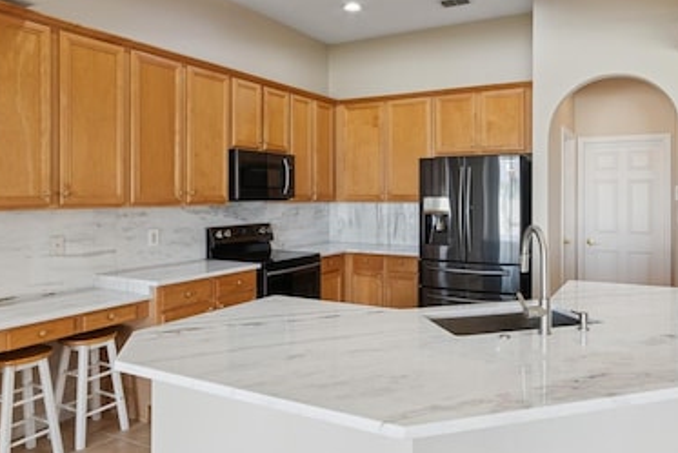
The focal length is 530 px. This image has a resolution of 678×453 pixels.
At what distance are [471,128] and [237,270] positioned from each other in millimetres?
2381

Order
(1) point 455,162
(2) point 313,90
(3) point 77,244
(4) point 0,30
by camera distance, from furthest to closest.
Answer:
(2) point 313,90 > (1) point 455,162 > (3) point 77,244 > (4) point 0,30

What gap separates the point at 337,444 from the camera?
1.60m

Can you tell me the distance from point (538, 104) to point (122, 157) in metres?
2.98

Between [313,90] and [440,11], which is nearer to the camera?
[440,11]

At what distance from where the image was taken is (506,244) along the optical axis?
4125mm

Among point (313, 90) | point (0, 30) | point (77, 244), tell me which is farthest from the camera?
point (313, 90)

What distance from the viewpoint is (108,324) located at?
3.19 metres

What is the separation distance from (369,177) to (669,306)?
10.9 feet

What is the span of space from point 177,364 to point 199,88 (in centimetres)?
275

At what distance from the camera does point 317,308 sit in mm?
2419

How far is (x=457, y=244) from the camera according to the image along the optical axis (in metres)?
4.37

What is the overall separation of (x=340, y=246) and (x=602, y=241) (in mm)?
2963

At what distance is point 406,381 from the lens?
1494 millimetres

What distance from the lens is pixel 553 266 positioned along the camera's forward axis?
15.2 feet

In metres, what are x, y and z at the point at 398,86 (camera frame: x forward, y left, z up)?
(5.29, -0.62, 1.41)

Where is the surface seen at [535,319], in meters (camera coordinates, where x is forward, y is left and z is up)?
(2.22, -0.84, -0.39)

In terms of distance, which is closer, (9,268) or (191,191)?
(9,268)

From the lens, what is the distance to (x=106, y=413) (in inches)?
143

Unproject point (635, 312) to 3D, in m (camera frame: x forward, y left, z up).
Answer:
(2.22, -1.29, -0.37)

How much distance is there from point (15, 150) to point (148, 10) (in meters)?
1.50

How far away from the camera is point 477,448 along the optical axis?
1511mm
